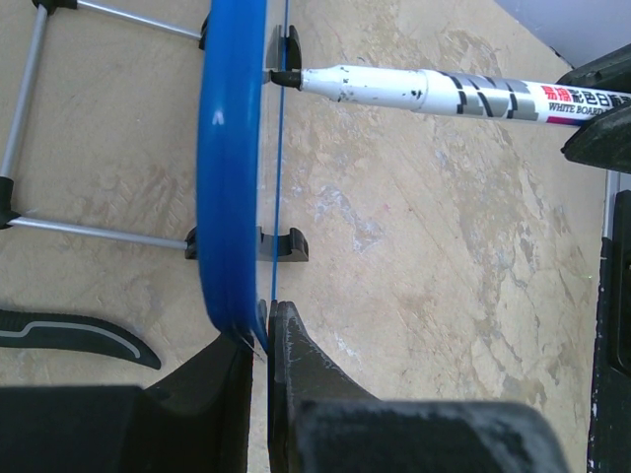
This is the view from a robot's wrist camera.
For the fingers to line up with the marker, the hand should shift 3.8 cm to the right.
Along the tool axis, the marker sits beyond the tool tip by 1.0 cm.
